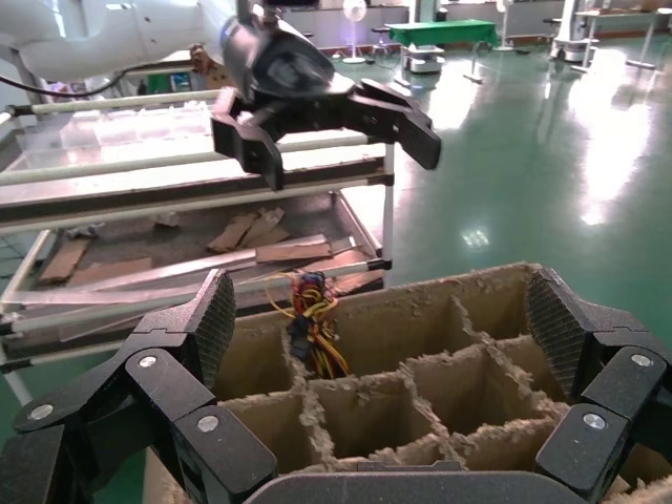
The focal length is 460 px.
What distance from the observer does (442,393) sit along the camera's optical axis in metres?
0.41

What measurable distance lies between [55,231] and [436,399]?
179.5 centimetres

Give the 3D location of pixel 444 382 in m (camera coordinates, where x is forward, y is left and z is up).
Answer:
(0.410, -0.099, -0.118)

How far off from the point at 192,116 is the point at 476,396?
1.34m

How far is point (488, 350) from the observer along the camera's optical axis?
1.318ft

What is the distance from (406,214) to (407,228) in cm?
16.1

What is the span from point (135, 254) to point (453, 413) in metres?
1.43

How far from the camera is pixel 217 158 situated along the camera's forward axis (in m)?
1.07

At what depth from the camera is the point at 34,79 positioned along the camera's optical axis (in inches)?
84.14

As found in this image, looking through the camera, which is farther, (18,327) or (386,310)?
(18,327)

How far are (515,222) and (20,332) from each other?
2377 mm

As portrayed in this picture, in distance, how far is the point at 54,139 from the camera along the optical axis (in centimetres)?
137.8

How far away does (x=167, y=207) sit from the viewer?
111.3 cm

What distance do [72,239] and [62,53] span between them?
136.2 cm

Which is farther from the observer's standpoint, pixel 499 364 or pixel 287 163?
pixel 287 163

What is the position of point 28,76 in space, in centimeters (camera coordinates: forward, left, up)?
(211.5, 140.0, 80.3)

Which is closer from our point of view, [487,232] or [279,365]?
[279,365]

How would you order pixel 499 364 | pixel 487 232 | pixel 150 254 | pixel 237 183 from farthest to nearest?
pixel 487 232, pixel 150 254, pixel 237 183, pixel 499 364

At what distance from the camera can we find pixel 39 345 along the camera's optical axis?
1.24 m

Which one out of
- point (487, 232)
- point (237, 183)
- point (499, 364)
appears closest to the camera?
point (499, 364)

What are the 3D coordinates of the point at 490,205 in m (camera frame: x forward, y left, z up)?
(2.817, -0.962, 0.290)

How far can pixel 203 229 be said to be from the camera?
1732 mm

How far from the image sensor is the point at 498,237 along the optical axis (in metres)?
2.49
